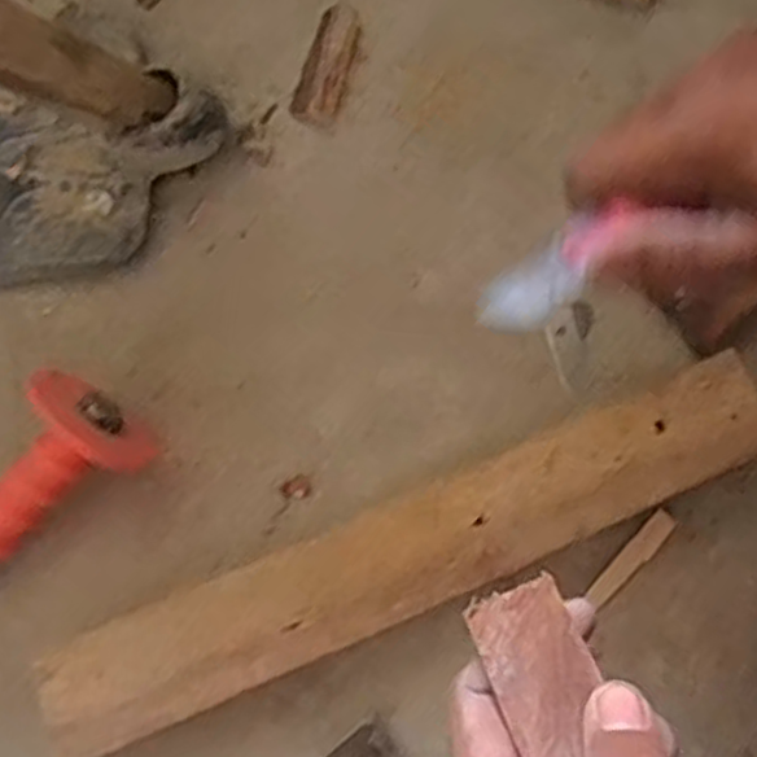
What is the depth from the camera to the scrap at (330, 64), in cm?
58.8
